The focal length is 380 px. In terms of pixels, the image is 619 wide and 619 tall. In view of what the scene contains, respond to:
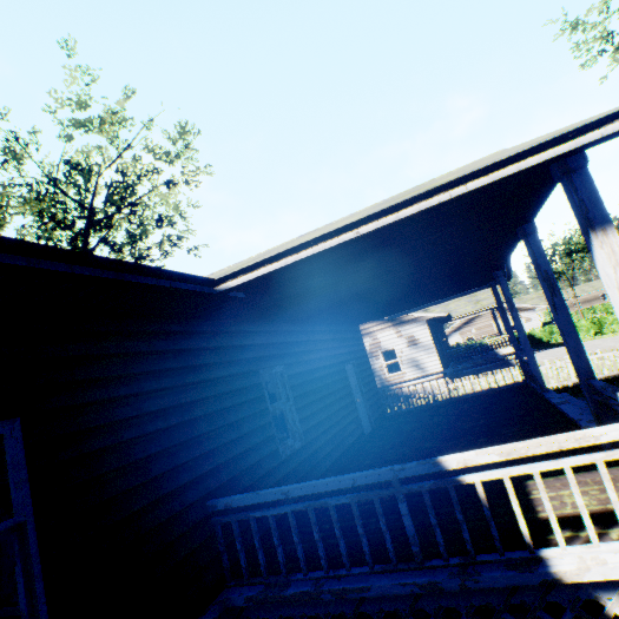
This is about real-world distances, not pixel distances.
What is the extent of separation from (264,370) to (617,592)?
5309 mm

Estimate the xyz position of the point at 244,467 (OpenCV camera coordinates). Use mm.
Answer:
(-957, 2338, 5641)

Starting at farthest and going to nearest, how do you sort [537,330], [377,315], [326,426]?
[537,330] > [377,315] > [326,426]

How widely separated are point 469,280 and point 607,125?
796cm

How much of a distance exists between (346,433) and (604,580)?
6.75 meters

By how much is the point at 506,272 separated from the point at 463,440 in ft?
22.4

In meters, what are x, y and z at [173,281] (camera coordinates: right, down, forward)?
(-1.28, -0.27, 3.60)

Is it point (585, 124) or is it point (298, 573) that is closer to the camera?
point (585, 124)

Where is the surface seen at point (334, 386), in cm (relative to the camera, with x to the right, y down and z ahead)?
(66, 204, 1006)

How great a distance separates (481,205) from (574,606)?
3891 mm

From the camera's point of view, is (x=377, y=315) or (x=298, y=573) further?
(x=377, y=315)

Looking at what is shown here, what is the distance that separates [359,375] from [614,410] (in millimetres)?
8059

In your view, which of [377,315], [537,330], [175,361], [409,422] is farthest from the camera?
[537,330]

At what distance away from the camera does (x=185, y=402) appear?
498 centimetres

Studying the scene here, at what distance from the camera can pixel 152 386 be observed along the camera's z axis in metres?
4.57

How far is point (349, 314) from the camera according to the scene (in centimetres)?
1040

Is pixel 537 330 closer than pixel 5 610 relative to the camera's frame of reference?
No

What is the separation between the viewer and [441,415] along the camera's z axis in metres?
11.1

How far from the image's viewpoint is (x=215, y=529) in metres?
4.74

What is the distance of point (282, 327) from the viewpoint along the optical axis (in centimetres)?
833

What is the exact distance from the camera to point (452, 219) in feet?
14.4

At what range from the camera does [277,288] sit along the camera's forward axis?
5.27 meters

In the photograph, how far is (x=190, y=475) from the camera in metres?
4.66
